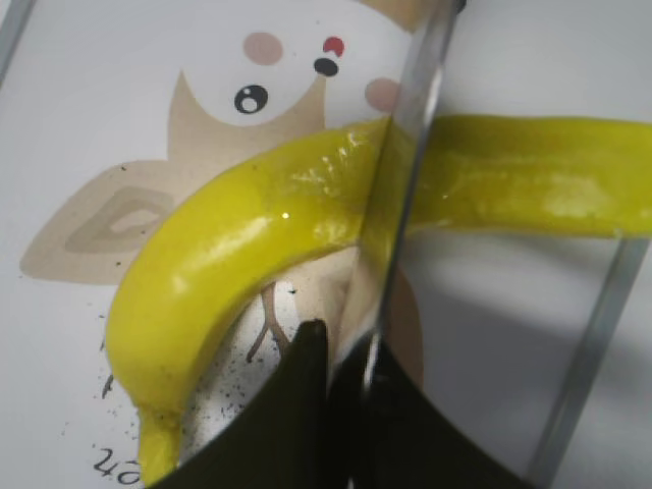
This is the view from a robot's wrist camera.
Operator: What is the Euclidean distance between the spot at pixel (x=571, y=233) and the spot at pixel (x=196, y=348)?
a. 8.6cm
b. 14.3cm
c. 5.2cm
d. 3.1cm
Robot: a.
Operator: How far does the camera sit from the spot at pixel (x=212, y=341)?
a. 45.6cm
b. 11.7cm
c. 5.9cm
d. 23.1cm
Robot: b.
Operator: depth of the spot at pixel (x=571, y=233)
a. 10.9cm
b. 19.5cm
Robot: a.
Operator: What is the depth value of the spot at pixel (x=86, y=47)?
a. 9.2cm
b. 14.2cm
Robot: b.
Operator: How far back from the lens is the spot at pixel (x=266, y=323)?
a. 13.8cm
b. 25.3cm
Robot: a.
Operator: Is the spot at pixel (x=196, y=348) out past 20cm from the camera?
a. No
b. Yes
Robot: a.
